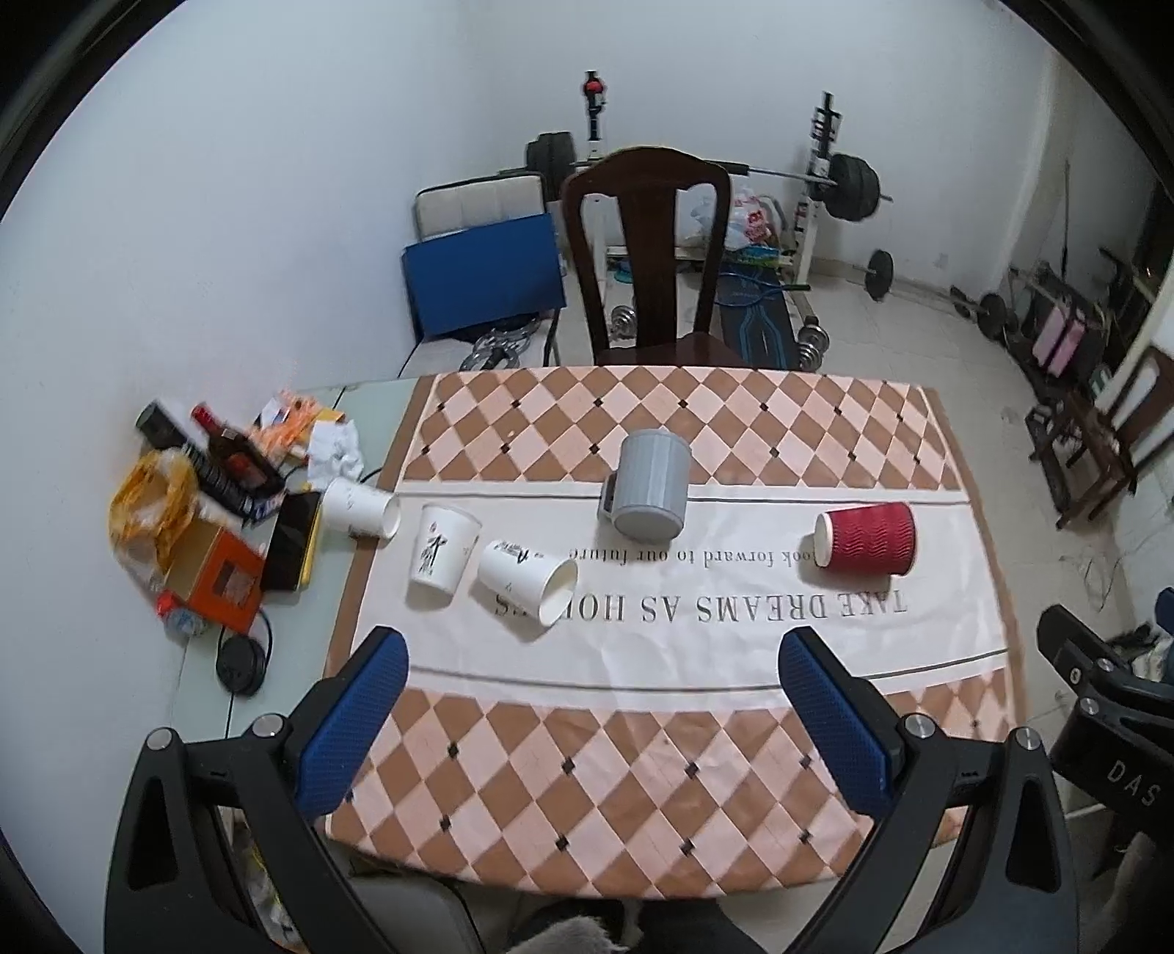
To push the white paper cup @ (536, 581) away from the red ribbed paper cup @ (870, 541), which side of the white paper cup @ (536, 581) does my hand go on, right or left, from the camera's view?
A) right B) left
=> A
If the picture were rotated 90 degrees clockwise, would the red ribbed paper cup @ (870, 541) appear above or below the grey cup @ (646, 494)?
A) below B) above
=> A
